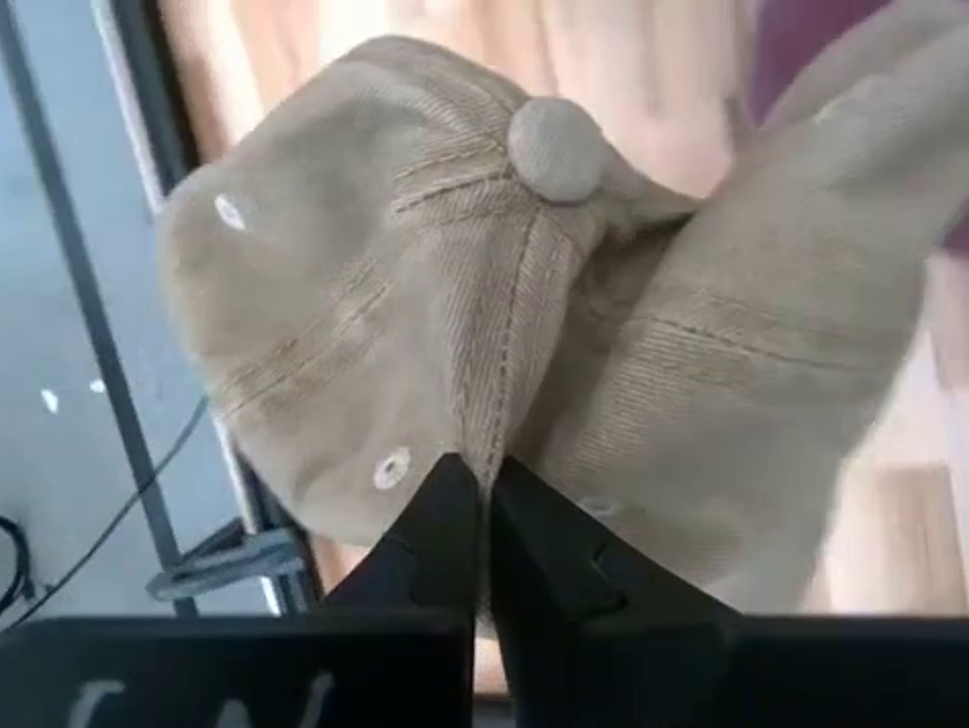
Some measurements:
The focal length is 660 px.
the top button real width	0.019 m
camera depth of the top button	0.114 m
